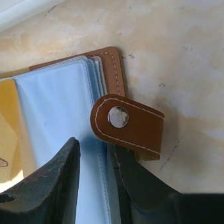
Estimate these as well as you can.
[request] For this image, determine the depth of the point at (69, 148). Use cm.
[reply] 12.7
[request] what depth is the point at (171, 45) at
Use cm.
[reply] 14.3
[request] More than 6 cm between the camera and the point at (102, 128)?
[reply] Yes.
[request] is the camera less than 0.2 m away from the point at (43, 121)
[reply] Yes.
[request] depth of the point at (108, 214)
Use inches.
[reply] 5.9
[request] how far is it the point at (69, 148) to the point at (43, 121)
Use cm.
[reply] 4.0
